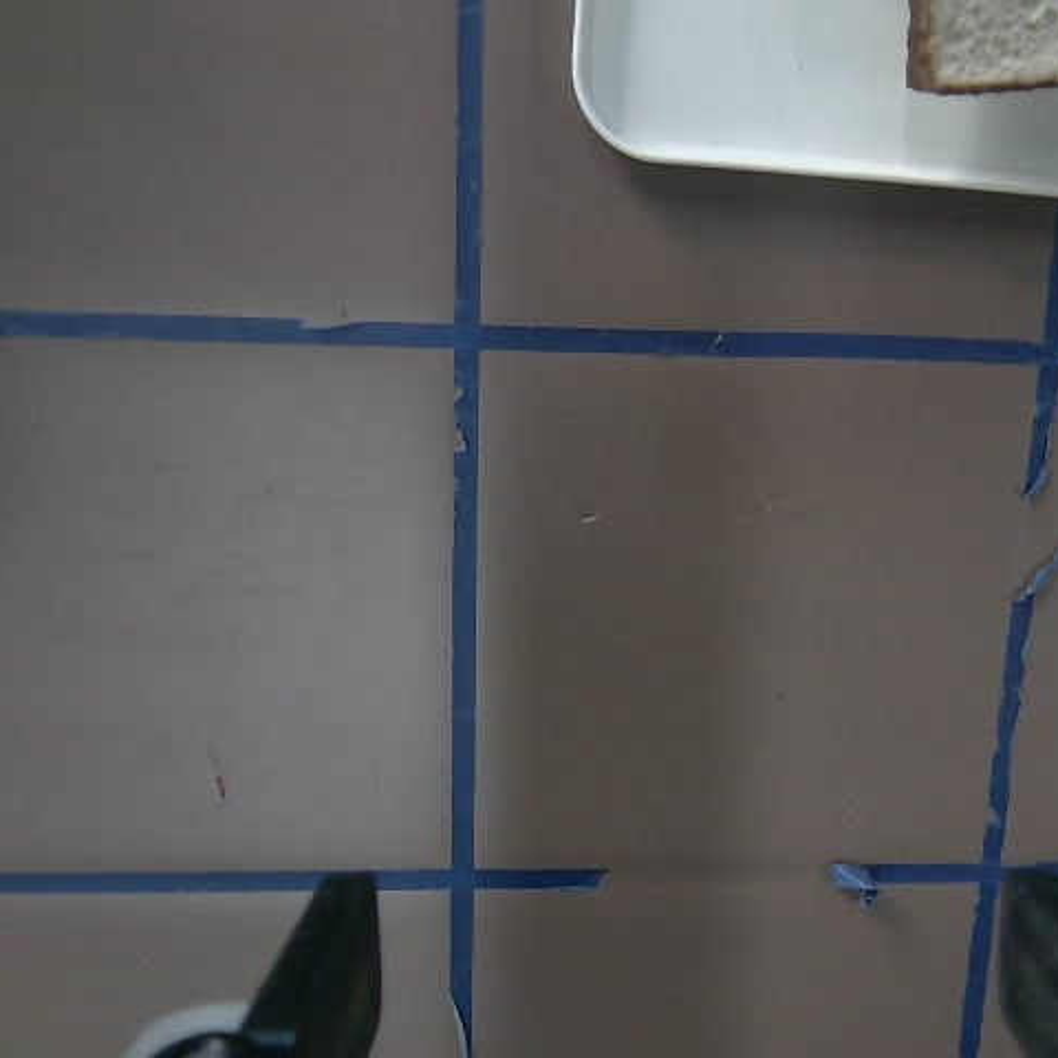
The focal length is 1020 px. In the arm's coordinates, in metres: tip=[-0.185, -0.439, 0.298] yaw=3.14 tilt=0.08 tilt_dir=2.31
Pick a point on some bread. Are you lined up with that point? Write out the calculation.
Bread: at (970, 45)
Spot straight below the gripper: (592, 549)
Gap right in the image ~ 0.136 m
Gap up in the image ~ 0.195 m
Image right, in the arm's axes = (cos(yaw), sin(yaw)) = (cos(3.14), sin(3.14)) = (-1.000, 0.002)
Image up, in the arm's axes = (-sin(yaw), cos(yaw)) = (-0.002, -1.000)
Move = gap right * image right + gap up * image up = 0.136 * (-1.000, 0.002) + 0.195 * (-0.002, -1.000) = (-0.136, -0.195) m
Target = tip + move = (-0.185, -0.439) + (-0.136, -0.195) = (-0.321, -0.634) m
Distance to move = sqrt((-0.136)**2 + (-0.195)**2) = 0.238 m
Lined up (within 0.02 m)? 0.238 >= 0.02, so no
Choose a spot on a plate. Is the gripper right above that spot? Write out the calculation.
Plate: at (779, 87)
Spot straight below the gripper: (592, 549)
Gap right in the image ~ 0.081 m
Gap up in the image ~ 0.197 m
Image right, in the arm's axes = (cos(yaw), sin(yaw)) = (cos(3.14), sin(3.14)) = (-1.000, 0.002)
Image up, in the arm's axes = (-sin(yaw), cos(yaw)) = (-0.002, -1.000)
Move = gap right * image right + gap up * image up = 0.081 * (-1.000, 0.002) + 0.197 * (-0.002, -1.000) = (-0.081, -0.197) m
Target = tip + move = (-0.185, -0.439) + (-0.081, -0.197) = (-0.266, -0.636) m
Distance to move = sqrt((-0.081)**2 + (-0.197)**2) = 0.213 m
Lined up (within 0.02 m)? 0.213 >= 0.02, so no
